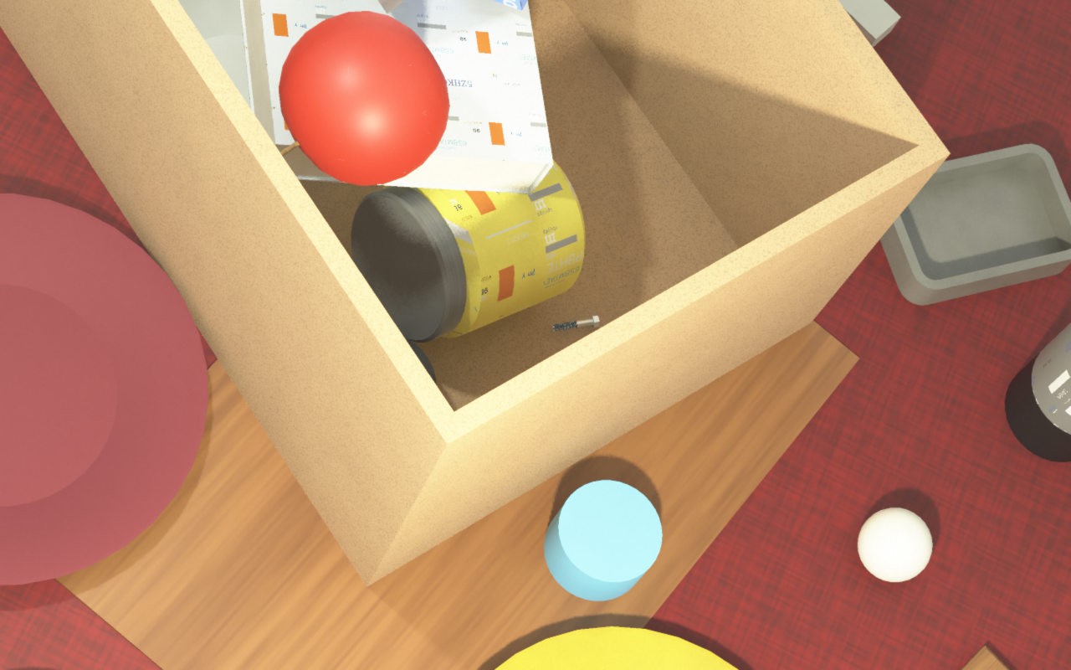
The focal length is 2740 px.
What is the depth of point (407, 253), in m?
1.403
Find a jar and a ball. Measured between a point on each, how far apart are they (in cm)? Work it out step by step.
Jar: pixel (467, 253), depth ≈ 139.2 cm
Ball: pixel (894, 544), depth ≈ 145.3 cm
Offset across the image ≈ 27.2 cm
Depth offset = 145.3 - 139.2 = 6.1 cm
Straight-line distance = sqrt(offset across the image^2 + depth offset^2) = sqrt(27.2^2 + 6.1^2) = 27.9 cm
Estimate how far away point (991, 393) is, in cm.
154.3
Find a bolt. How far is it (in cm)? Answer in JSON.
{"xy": [578, 323], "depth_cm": 149.2}
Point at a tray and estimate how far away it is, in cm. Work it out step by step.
Location: (981, 226)
Opposite edges: (960, 158), (991, 289)
Apparent span = sqrt((991 - 960)^2 + (289 - 158)^2) = 135 px
Actual span ≈ 7.8 cm
Depth = focal length * actual span / apparent span = 2740 * 7.8 / 135 = 158.3 cm
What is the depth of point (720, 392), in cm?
150.5
